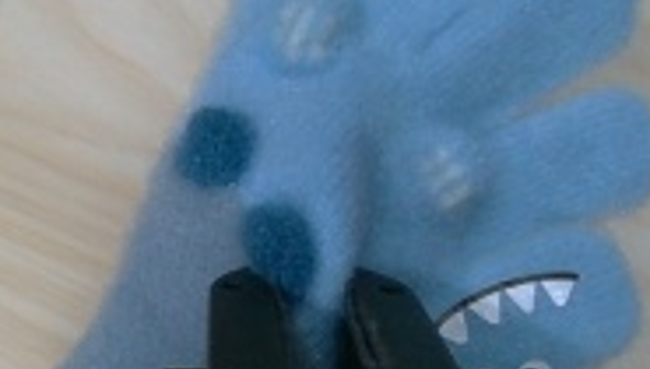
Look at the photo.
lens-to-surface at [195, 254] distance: 93 mm
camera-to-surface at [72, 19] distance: 180 mm
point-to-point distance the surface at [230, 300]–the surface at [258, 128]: 23 mm
